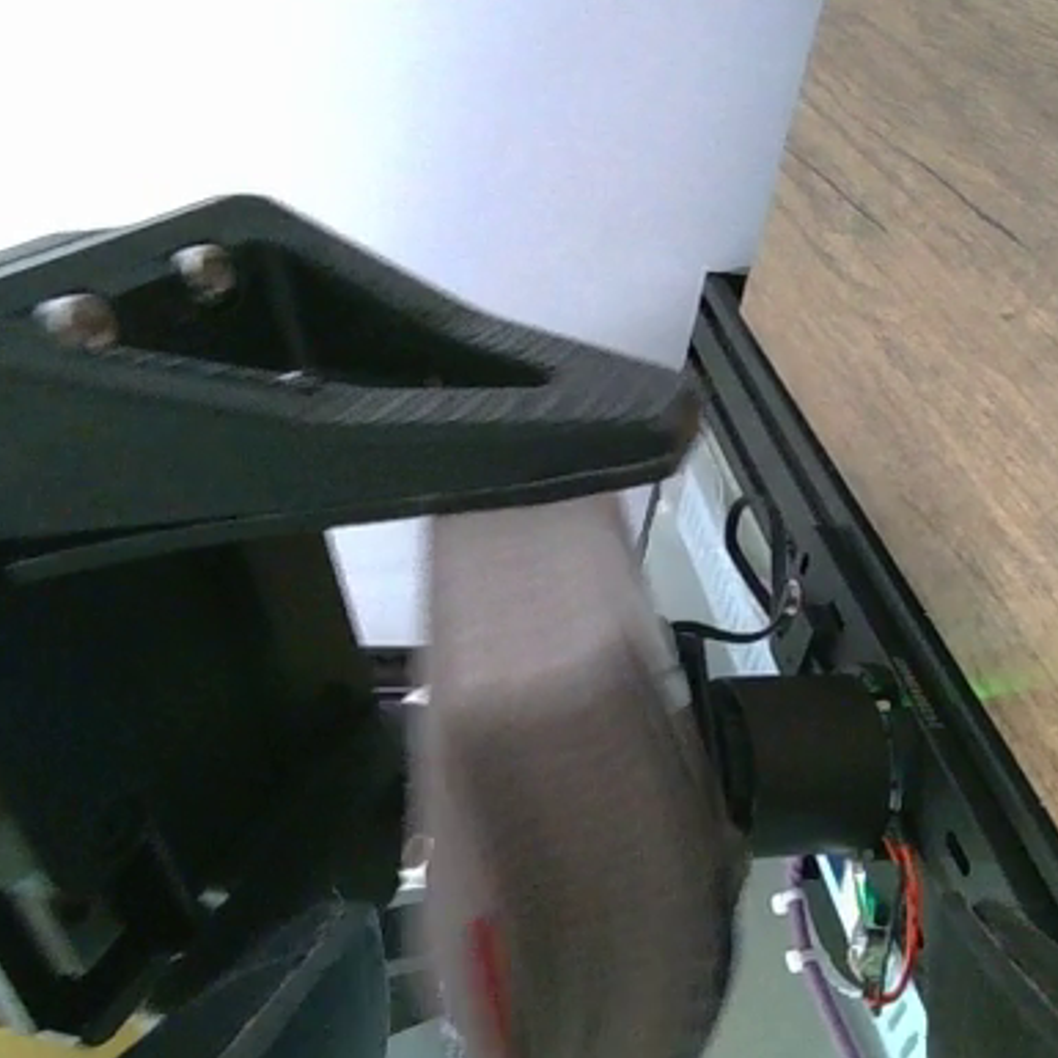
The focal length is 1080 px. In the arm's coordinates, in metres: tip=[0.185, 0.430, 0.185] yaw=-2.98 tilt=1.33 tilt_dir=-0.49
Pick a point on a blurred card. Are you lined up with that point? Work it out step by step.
Blurred card: pixel (575, 853)
Spot straight below the gripper: (655, 961)
Offset right in the picture ≈ 0.016 m (measured in the arm's xy plane; from this camera angle, the point appears left of the landing spot)
Offset up in the picture ≈ 0.011 m
Picture right, in the arm's axes = (cos(yaw), sin(yaw)) = (cos(-2.98), sin(-2.98)) = (-0.987, -0.161)
Picture up, in the arm's axes = (-sin(yaw), cos(yaw)) = (0.161, -0.987)
Move = offset right × picture right + offset up × picture up = 0.016 × (-0.987, -0.161) + 0.011 × (0.161, -0.987) = (-0.014, -0.013) m
Goal = tip + move = (0.185, 0.430) + (-0.014, -0.013) = (0.171, 0.417) m
Distance to move = √((-0.014)² + (-0.013)²) = 0.019 m
Lined up (within 0.02 m)? 0.019 < 0.02, so yes
